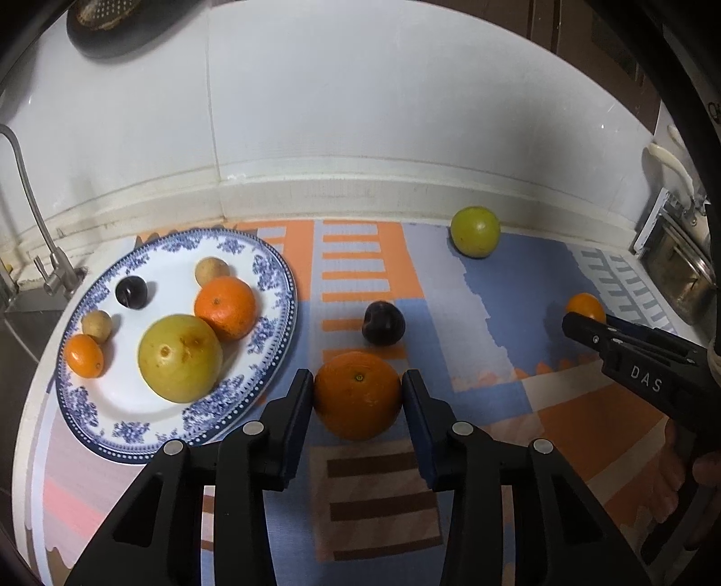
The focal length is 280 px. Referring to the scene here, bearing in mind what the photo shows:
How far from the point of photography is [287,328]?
6.48 inches

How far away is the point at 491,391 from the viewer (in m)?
0.156

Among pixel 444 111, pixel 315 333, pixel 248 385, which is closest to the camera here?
pixel 248 385

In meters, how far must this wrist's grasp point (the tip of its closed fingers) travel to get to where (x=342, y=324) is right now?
0.061

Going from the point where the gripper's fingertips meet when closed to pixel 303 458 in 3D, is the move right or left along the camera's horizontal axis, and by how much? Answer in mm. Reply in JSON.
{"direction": "left", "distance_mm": 27}

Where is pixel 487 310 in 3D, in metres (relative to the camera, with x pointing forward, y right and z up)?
(0.204, 0.104, -0.004)

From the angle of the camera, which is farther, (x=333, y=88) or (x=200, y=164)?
(x=200, y=164)

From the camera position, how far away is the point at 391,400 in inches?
4.21

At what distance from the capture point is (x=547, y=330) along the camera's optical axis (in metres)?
0.194

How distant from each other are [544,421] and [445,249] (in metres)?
0.177

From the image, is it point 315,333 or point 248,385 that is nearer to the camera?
point 248,385

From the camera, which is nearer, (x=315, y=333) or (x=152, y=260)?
(x=315, y=333)

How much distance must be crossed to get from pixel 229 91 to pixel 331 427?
290 mm

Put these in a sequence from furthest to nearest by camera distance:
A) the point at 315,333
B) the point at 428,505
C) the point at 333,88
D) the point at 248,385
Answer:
the point at 333,88
the point at 315,333
the point at 248,385
the point at 428,505

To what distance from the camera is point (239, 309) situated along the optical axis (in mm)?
153

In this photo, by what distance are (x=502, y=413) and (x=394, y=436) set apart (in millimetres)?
70

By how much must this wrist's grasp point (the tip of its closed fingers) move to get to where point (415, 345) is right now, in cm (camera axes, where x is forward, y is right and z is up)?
(4.8, 3.9, 0.9)

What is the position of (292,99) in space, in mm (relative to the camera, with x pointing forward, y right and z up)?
(205, -62, 196)

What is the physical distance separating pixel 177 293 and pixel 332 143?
203mm

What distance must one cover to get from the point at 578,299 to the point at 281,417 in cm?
21.3

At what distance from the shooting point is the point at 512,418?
0.142 meters

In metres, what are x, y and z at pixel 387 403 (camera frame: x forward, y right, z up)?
(0.105, 0.012, -0.039)

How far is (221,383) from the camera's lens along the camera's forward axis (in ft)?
0.456

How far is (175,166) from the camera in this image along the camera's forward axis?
0.230 m

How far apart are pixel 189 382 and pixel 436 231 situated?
0.255 m

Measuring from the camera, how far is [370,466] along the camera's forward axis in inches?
4.88

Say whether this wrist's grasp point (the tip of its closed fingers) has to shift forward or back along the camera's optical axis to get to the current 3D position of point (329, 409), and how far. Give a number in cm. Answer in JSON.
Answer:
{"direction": "back", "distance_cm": 2.6}
